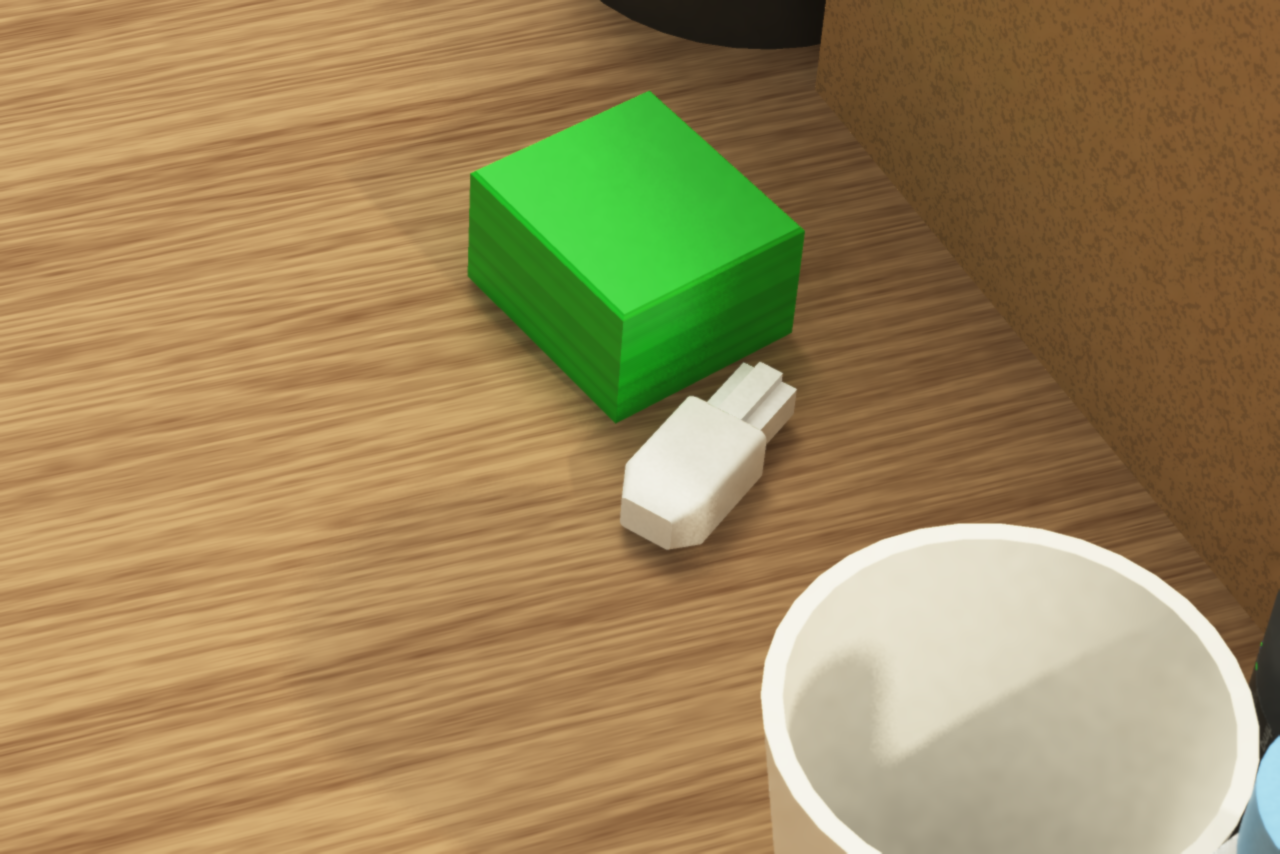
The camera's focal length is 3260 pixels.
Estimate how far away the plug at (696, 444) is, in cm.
57.9
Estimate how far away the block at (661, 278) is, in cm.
61.9
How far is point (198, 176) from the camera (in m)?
0.644
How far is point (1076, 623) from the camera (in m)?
0.491
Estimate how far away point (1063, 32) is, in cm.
57.6
